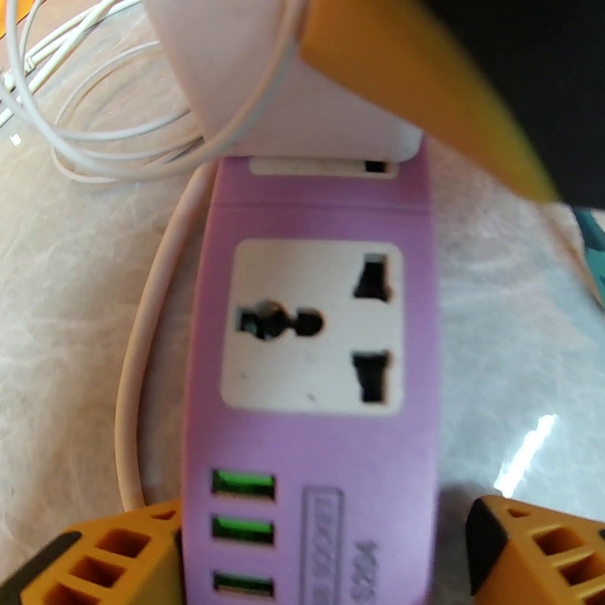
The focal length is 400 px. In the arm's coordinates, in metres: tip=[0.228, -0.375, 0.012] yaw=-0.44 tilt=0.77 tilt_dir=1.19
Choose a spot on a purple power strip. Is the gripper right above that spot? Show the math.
Purple power strip: at (350, 513)
Going straight down, the gripper lands at: (309, 499)
Error right in the picture: about 0.009 m
Error up in the picture: about 0.002 m
Picture right, in the arm's axes = (cos(yaw), sin(yaw)) = (cos(-0.44), sin(-0.44)) = (0.905, -0.426)
Picture up, in the arm's axes = (-sin(yaw), cos(yaw)) = (0.426, 0.905)
Move = error right * picture right + error up * picture up = 0.009 * (0.905, -0.426) + 0.002 * (0.426, 0.905) = (0.009, -0.002) m
Goal = tip + move = (0.228, -0.375) + (0.009, -0.002) = (0.237, -0.377) m
Distance to move = sqrt(0.009^2 + (-0.002)^2) = 0.009 m
Lined up (within 0.02 m)? 0.009 < 0.02, so yes
